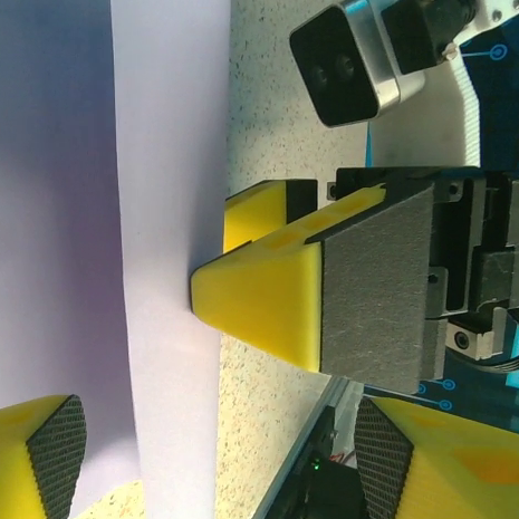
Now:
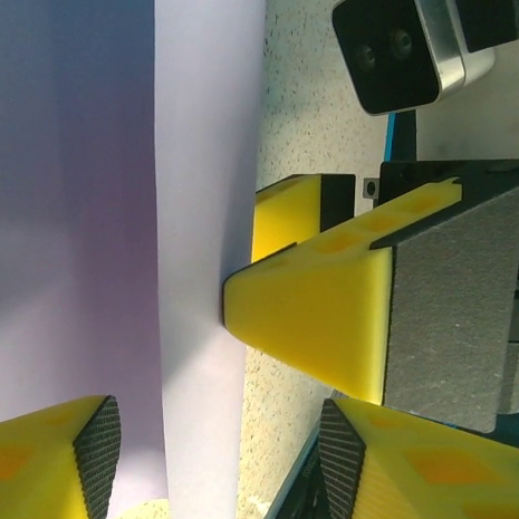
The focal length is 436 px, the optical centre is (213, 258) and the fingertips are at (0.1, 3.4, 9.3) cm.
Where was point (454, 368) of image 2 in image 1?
[379, 340]
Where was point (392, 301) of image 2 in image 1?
[323, 286]
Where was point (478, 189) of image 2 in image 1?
[396, 192]
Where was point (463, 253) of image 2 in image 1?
[381, 246]
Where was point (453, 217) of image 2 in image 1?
[371, 216]
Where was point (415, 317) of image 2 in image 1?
[343, 298]
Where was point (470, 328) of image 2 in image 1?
[390, 307]
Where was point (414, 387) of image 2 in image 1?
[346, 357]
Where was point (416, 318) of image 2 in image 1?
[344, 299]
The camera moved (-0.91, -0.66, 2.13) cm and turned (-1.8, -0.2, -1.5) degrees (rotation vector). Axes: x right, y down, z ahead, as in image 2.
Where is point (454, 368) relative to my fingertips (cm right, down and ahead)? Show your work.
In image 1: (379, 340)
Lens distortion: small
With the camera's turn undone = (379, 340) rotated by (1.8, 0.2, 1.5) degrees = (378, 330)
Parallax in x = 378 - 454 = -76 px
Pixels from centre = 378 - 213 = 165 px
Depth = (focal length × move right - pixels from centre × move ahead) / parallax = (436 × (-0.91) - 165 × 2.13) / (-76) = (-396.76 - 351.45) / (-76) = -748.21 / (-76) = 9.8 cm
Right of the camera = (x - centre x) × depth / focal length = (454 - 213) × 9.8 / 436 = 5.4 cm
Down from the camera = (y - centre y) × depth / focal length = (368 - 258) × 9.8 / 436 = 2.5 cm
From the fingertips = (right, down, depth) - fingertips = (5.4, 2.5, 9.8) - (0.1, 3.4, 9.3) = (5.3, -0.9, 0.5) cm
If I closed now, would that point be between the fingertips? no
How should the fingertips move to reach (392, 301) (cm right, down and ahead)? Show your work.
In image 1: (323, 286)
Lens distortion: small
With the camera's turn undone = (323, 286) rotated by (1.8, 0.2, 1.5) degrees = (324, 275)
Parallax in x = 324 - 392 = -68 px
Pixels from centre = 324 - 213 = 111 px
Depth = (focal length × move right - pixels from centre × move ahead) / parallax = (436 × (-0.91) - 111 × 2.13) / (-68) = (-396.76 - 236.43) / (-68) = -633.19 / (-68) = 9.3 cm
Right of the camera = (x - centre x) × depth / focal length = (392 - 213) × 9.3 / 436 = 3.8 cm
Down from the camera = (y - centre y) × depth / focal length = (301 - 258) × 9.3 / 436 = 0.9 cm
From the fingertips = (right, down, depth) - fingertips = (3.8, 0.9, 9.3) - (0.1, 3.4, 9.3) = (3.7, -2.5, 0.0) cm
If I closed now, would that point be between the fingertips? no
